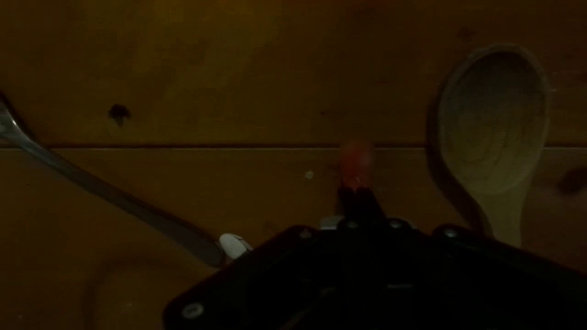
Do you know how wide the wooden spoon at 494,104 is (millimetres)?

54 millimetres

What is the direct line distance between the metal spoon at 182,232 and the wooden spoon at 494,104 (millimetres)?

171 millimetres

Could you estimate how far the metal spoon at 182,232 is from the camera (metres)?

0.182 metres

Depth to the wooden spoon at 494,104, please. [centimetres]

16.1 centimetres

